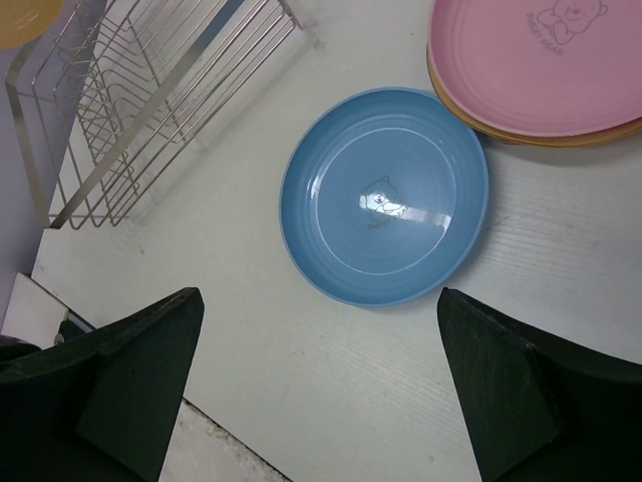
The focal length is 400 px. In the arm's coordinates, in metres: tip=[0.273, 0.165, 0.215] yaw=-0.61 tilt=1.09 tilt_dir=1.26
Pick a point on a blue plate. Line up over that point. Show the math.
Blue plate: pixel (384, 190)
Where the gripper would land: (448, 298)
Error right in the picture ≈ -0.052 m
Error up in the picture ≈ 0.099 m
Picture right, in the arm's axes = (cos(yaw), sin(yaw)) = (cos(-0.61), sin(-0.61)) = (0.820, -0.573)
Picture up, in the arm's axes = (-sin(yaw), cos(yaw)) = (0.573, 0.820)
Move = error right * picture right + error up * picture up = -0.052 * (0.820, -0.573) + 0.099 * (0.573, 0.820) = (0.014, 0.111) m
New position = tip + move = (0.273, 0.165) + (0.014, 0.111) = (0.287, 0.276) m
Length of the move = sqrt(0.014^2 + 0.111^2) = 0.112 m
Already lined up (within 0.02 m)? 0.112 >= 0.02, so no
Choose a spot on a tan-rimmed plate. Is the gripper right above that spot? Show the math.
Tan-rimmed plate: pixel (616, 133)
Where the gripper would land: (448, 298)
Error right in the picture ≈ 0.121 m
Error up in the picture ≈ 0.104 m
Picture right, in the arm's axes = (cos(yaw), sin(yaw)) = (cos(-0.61), sin(-0.61)) = (0.820, -0.573)
Picture up, in the arm's axes = (-sin(yaw), cos(yaw)) = (0.573, 0.820)
Move = error right * picture right + error up * picture up = 0.121 * (0.820, -0.573) + 0.104 * (0.573, 0.820) = (0.159, 0.016) m
New position = tip + move = (0.273, 0.165) + (0.159, 0.016) = (0.432, 0.181) m
Length of the move = sqrt(0.159^2 + 0.016^2) = 0.160 m
Lined up (within 0.02 m)? 0.160 >= 0.02, so no
